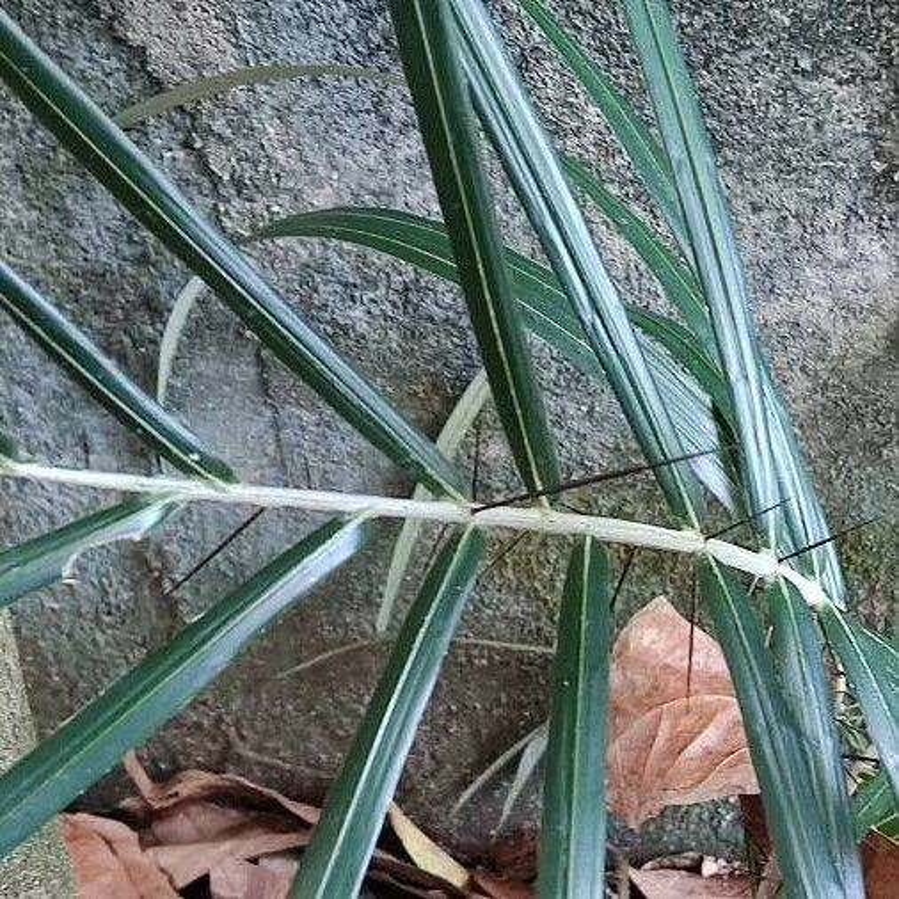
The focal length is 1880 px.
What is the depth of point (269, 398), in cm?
87.9
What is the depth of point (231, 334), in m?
0.864
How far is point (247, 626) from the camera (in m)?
0.564
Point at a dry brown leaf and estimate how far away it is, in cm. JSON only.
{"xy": [672, 720], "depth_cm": 80.4}
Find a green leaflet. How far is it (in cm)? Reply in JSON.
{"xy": [548, 318], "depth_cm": 70.3}
